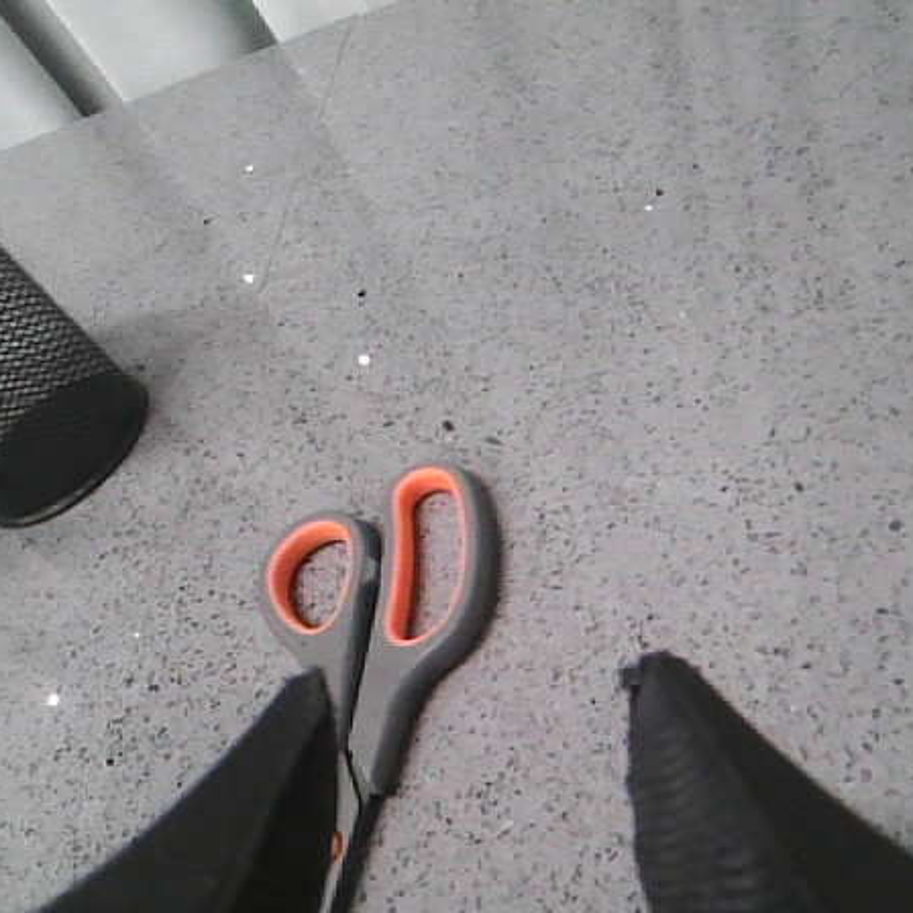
Would you say the claw sits to the right of the scissors at pixel column 380, row 667?
Answer: Yes.
Would 300 millimeters of travel straight ahead put the fingertips short of the scissors at pixel column 380, row 667?
Answer: No.
